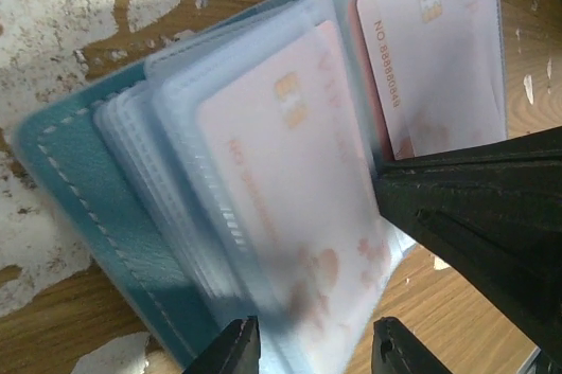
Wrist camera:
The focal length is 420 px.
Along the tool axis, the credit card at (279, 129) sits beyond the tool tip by 0.8 inches.
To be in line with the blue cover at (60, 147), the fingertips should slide 1.8 inches to the left.
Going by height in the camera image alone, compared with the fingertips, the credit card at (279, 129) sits higher.
